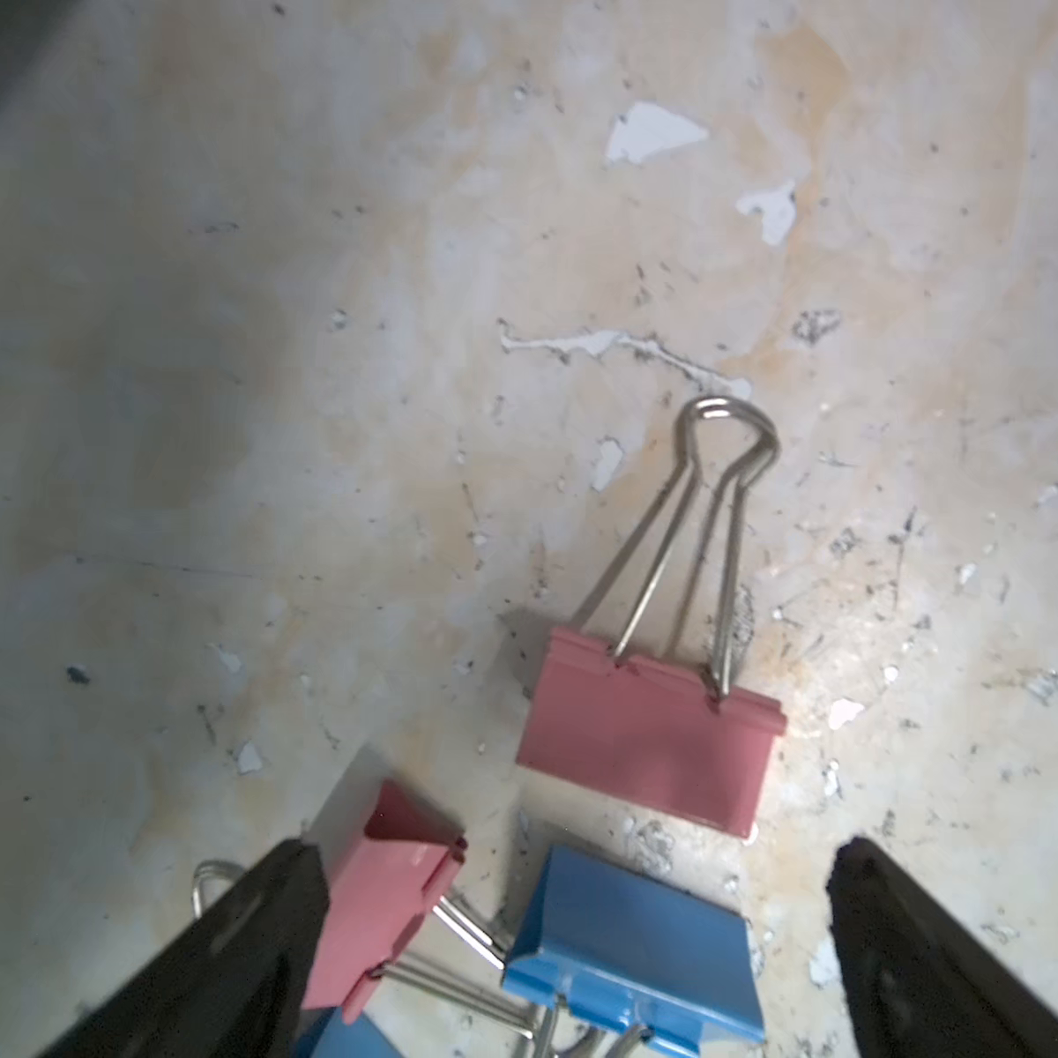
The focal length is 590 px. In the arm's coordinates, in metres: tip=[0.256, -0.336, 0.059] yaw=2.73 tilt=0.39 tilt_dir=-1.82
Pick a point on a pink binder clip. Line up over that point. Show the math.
Pink binder clip: pixel (645, 733)
Going straight down, the gripper lands at: (596, 778)
Gap right in the picture: about 0.010 m
Gap up in the picture: about 0.009 m
Picture right, in the arm's axes = (cos(yaw), sin(yaw)) = (cos(2.73), sin(2.73)) = (-0.916, 0.400)
Picture up, in the arm's axes = (-sin(yaw), cos(yaw)) = (-0.400, -0.916)
Move = gap right * picture right + gap up * picture up = 0.010 * (-0.916, 0.400) + 0.009 * (-0.400, -0.916) = (-0.013, -0.004) m
Target = tip + move = (0.256, -0.336) + (-0.013, -0.004) = (0.243, -0.340) m
Distance to move = sqrt((-0.013)^2 + (-0.004)^2) = 0.014 m
Lined up before the move (within 0.02 m)? 0.014 < 0.02, so yes
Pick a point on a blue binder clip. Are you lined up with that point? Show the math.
Blue binder clip: pixel (622, 949)
Going straight down, the gripper lands at: (596, 778)
Gap right in the picture: about 0.006 m
Gap up in the picture: about -0.036 m
Picture right, in the arm's axes = (cos(yaw), sin(yaw)) = (cos(2.73), sin(2.73)) = (-0.916, 0.400)
Picture up, in the arm's axes = (-sin(yaw), cos(yaw)) = (-0.400, -0.916)
Move = gap right * picture right + gap up * picture up = 0.006 * (-0.916, 0.400) + (-0.036) * (-0.400, -0.916) = (0.009, 0.035) m
Target = tip + move = (0.256, -0.336) + (0.009, 0.035) = (0.265, -0.301) m
Distance to move = sqrt(0.009^2 + 0.035^2) = 0.036 m
Lined up (within 0.02 m)? 0.036 >= 0.02, so no
